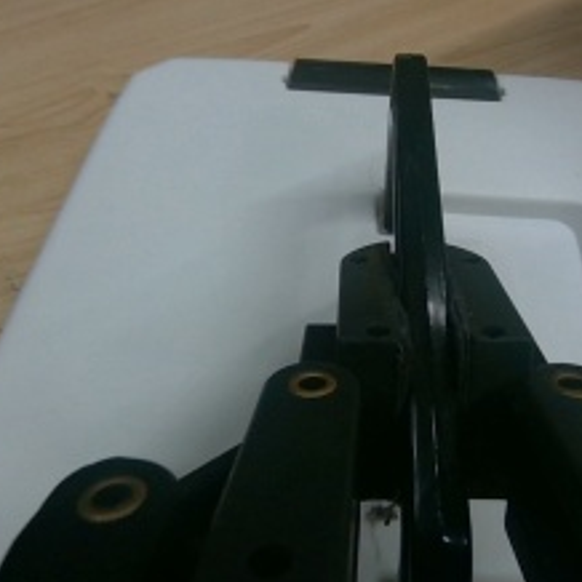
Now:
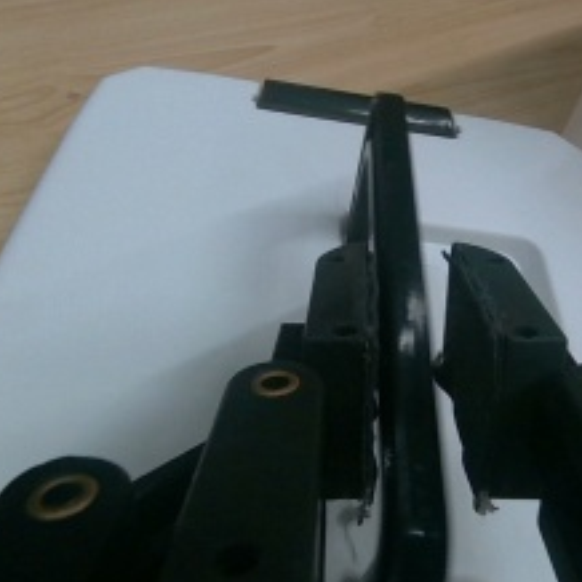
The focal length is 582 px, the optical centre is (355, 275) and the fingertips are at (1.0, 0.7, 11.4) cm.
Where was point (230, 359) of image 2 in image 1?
[271, 355]
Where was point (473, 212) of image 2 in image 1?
[521, 178]
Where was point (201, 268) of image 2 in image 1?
[235, 260]
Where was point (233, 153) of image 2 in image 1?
[263, 139]
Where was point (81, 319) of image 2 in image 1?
[119, 319]
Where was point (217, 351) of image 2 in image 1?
[256, 346]
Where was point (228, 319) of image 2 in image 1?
[265, 312]
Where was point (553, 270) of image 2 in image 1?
out of view
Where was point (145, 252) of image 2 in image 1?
[178, 248]
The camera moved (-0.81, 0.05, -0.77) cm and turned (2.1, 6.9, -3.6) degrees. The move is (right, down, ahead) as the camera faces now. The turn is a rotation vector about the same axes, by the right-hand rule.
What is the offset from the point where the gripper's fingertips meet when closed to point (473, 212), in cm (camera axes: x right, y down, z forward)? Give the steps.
Same point in image 1: (521, 178)
Lens distortion: small
Corrected for the turn = (521, 178) rotated by (-2.1, -6.9, 3.6) degrees = (452, 210)
Shift in x = 452 - 473 = -21 px
Pixels from centre = 452 - 355 = 97 px
Depth = (focal length × move right - pixels from centre × move ahead) / shift = (582 × (-0.81) - 97 × (-0.77)) / (-21) = (-471.42 - (-74.69)) / (-21) = -396.73 / (-21) = 18.9 cm
Right of the camera = (x - centre x) × depth / focal length = (473 - 355) × 18.9 / 582 = 3.8 cm
Down from the camera = (y - centre y) × depth / focal length = (212 - 275) × 18.9 / 582 = -2.0 cm
From the fingertips = (right, down, depth) - fingertips = (3.8, -2.0, 18.9) - (1.0, 0.7, 11.4) = (2.8, -2.7, 7.5) cm
Between the fingers? no
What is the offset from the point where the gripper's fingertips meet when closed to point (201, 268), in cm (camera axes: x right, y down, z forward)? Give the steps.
Same point in image 1: (235, 260)
Lens distortion: small
Corrected for the turn = (235, 260) rotated by (-2.1, -6.9, 3.6) degrees = (160, 271)
Shift in x = 160 - 201 = -41 px
Pixels from centre = 160 - 355 = -195 px
Depth = (focal length × move right - pixels from centre × move ahead) / shift = (582 × (-0.81) - (-195) × (-0.77)) / (-41) = (-471.42 - 150.15) / (-41) = -621.57 / (-41) = 15.2 cm
Right of the camera = (x - centre x) × depth / focal length = (201 - 355) × 15.2 / 582 = -4.0 cm
Down from the camera = (y - centre y) × depth / focal length = (268 - 275) × 15.2 / 582 = -0.2 cm
From the fingertips = (right, down, depth) - fingertips = (-4.0, -0.2, 15.2) - (1.0, 0.7, 11.4) = (-5.0, -0.9, 3.8) cm
Between the fingers? no
